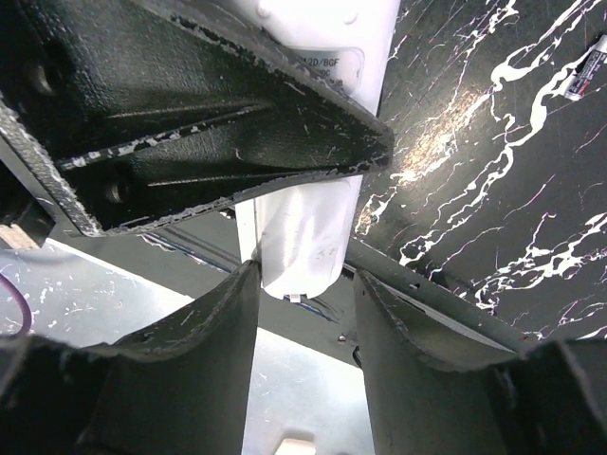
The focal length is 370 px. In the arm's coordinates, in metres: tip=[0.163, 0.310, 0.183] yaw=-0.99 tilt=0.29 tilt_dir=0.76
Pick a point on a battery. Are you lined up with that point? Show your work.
Battery: pixel (574, 94)
Spot straight below the gripper: (303, 277)
Error right in the image: about 0.187 m
Error up in the image: about 0.033 m
Image right, in the arm's axes = (cos(yaw), sin(yaw)) = (cos(-0.99), sin(-0.99)) = (0.549, -0.836)
Image up, in the arm's axes = (-sin(yaw), cos(yaw)) = (0.836, 0.549)
Move = error right * image right + error up * image up = 0.187 * (0.549, -0.836) + 0.033 * (0.836, 0.549) = (0.130, -0.138) m
New position = tip + move = (0.163, 0.310) + (0.130, -0.138) = (0.293, 0.172) m
Length of the move = sqrt(0.130^2 + (-0.138)^2) = 0.190 m
Lined up (within 0.02 m)? 0.190 >= 0.02, so no
